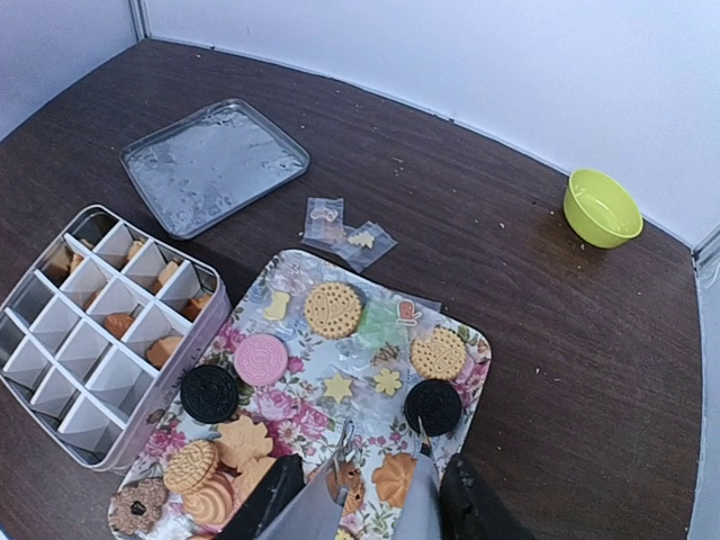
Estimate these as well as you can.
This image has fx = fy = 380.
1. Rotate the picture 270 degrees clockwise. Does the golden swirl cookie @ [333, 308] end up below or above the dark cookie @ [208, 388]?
above
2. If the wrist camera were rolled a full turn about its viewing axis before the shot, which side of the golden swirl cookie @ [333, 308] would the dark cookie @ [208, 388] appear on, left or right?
left
